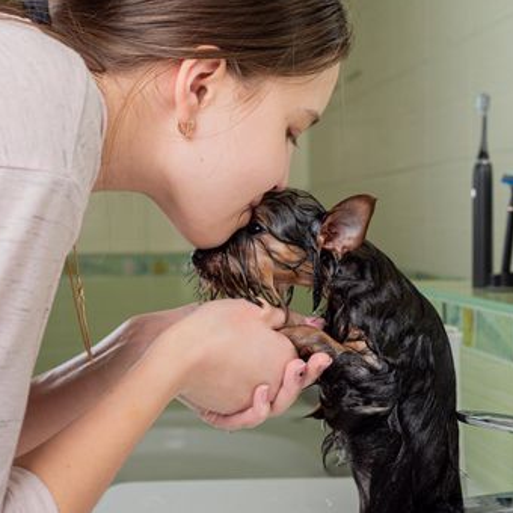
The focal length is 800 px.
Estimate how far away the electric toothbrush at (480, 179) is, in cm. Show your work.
Opposite edges: (482, 93), (482, 287)
Physical size parallel to the image plane ≈ 34.1 cm
Size in the image = 287 - 93 = 194 px
Depth = focal length × physical size / size in the image = 800 × 34.1 / 194 = 140.6 cm
